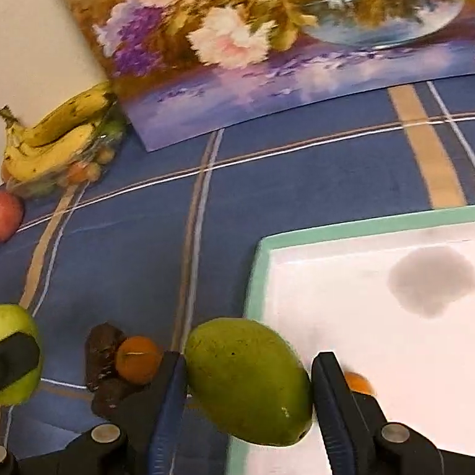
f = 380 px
Q1. Estimate the camera's range to the orange @ 139,357. In cm, please. Just the number.
A1. 25

Q2. Does the green mango @ 248,382 surpass 7 centimetres in width? Write 1 for yes and 0 for no.
A2. 0

Q3. If you measured straight from the green mango @ 248,382 to the orange @ 139,357 with a ruler, what would you get (cm)? Just the number.
A3. 17

Q4. What's the distance to the green mango @ 248,382 from the camera position (cm)? Just the number.
A4. 11

